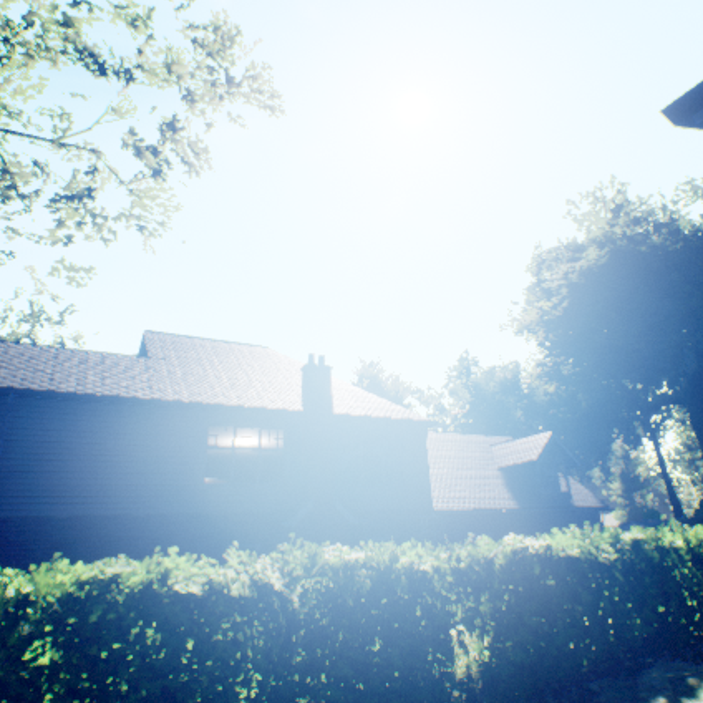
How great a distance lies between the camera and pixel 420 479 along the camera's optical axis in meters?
21.7

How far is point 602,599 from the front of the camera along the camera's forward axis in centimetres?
1109

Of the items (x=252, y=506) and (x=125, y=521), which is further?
(x=252, y=506)

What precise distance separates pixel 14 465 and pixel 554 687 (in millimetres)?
14315

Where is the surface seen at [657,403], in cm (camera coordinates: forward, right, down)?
(5163, 3011, 498)

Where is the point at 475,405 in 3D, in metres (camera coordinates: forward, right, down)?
(73.55, 17.16, 7.18)

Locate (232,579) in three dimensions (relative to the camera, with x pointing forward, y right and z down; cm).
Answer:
(804, -169, 325)

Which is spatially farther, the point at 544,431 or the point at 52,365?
the point at 544,431

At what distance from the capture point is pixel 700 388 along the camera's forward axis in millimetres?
47645

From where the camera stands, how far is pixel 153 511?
16.7 metres

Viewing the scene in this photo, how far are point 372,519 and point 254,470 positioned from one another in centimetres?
1308

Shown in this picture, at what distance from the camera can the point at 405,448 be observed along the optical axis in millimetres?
21787

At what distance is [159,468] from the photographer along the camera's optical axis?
1714cm

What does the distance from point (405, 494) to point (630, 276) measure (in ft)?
108

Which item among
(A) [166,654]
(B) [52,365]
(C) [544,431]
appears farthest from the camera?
(C) [544,431]

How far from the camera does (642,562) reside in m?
12.2

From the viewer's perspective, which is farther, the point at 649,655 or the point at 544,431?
the point at 544,431

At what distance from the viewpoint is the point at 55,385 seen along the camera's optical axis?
1646cm

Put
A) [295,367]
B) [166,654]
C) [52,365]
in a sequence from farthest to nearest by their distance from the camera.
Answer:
[295,367] > [52,365] > [166,654]

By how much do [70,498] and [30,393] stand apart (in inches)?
125

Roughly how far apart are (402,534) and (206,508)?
741 centimetres

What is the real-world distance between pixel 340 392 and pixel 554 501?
37.2 ft

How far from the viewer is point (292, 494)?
1892 centimetres
